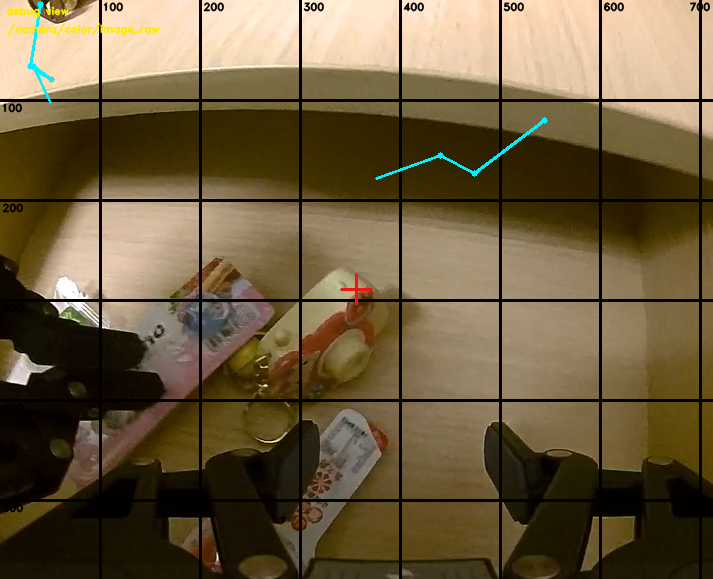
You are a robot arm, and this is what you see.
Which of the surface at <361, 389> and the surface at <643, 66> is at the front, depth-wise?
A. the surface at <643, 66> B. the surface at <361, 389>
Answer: A.
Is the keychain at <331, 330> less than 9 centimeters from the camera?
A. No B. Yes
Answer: A.
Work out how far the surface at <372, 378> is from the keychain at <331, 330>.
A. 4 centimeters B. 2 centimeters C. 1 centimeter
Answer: A.
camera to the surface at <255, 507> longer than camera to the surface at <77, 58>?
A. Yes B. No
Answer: B.
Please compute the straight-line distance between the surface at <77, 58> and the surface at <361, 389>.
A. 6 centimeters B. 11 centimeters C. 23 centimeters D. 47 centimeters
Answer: C.
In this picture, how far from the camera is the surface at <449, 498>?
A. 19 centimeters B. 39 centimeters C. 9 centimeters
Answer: A.
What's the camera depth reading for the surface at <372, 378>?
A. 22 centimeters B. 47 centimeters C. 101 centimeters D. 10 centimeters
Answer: A.
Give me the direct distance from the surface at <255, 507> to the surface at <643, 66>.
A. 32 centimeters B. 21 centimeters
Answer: B.
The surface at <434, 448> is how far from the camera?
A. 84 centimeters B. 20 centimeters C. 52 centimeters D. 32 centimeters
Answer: B.
